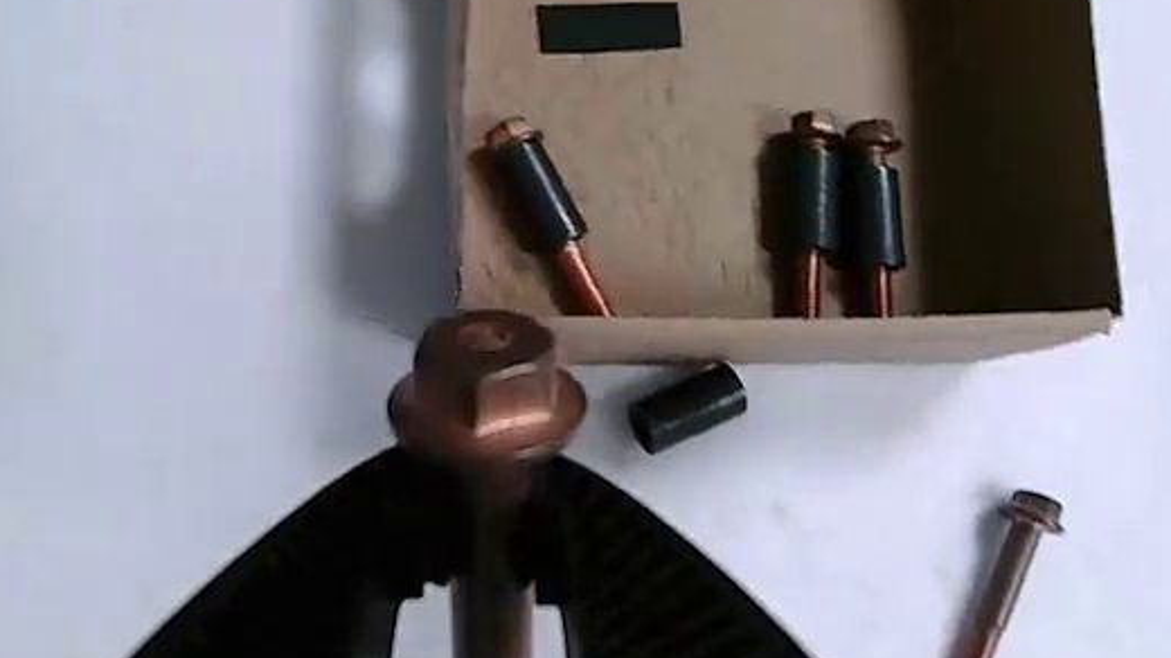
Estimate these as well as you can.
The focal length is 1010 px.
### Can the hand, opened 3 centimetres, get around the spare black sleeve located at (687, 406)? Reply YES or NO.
YES

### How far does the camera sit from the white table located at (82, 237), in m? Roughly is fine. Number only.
0.31

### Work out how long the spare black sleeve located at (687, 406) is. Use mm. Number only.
37

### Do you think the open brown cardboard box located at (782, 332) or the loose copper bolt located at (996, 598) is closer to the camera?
open brown cardboard box

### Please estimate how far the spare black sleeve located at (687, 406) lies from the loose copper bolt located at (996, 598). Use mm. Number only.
116

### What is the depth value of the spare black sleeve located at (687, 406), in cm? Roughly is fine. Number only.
31

